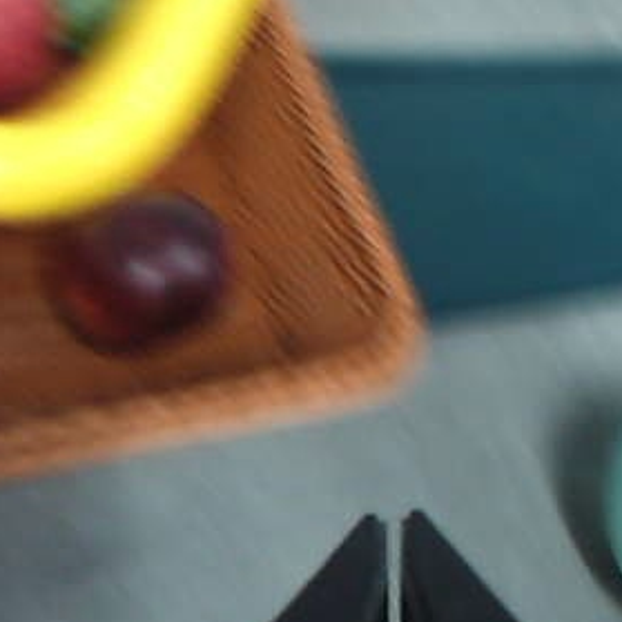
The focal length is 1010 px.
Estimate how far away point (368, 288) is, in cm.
38.8
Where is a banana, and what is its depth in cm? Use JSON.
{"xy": [54, 159], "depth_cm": 37.3}
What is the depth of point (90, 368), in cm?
38.4
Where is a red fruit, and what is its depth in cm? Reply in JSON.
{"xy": [134, 275], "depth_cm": 35.2}
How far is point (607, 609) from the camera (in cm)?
42.0
